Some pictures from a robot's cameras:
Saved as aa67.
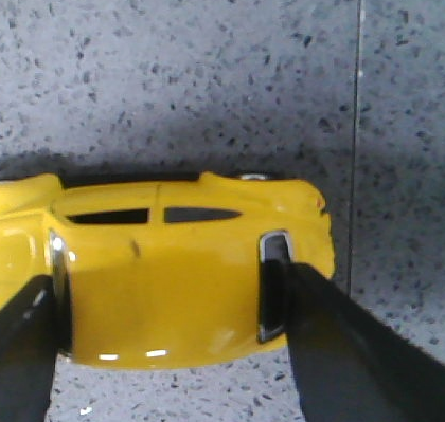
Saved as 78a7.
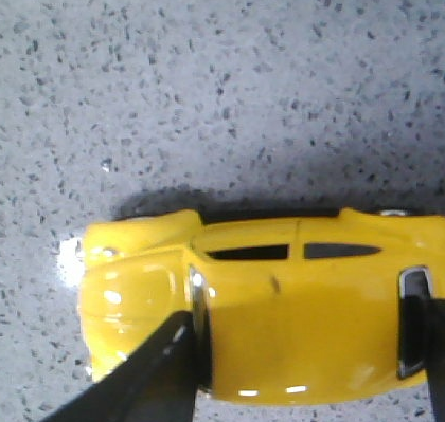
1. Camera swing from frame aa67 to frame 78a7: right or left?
left
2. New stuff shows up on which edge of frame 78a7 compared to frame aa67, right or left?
left
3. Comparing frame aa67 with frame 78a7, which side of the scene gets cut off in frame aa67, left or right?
left
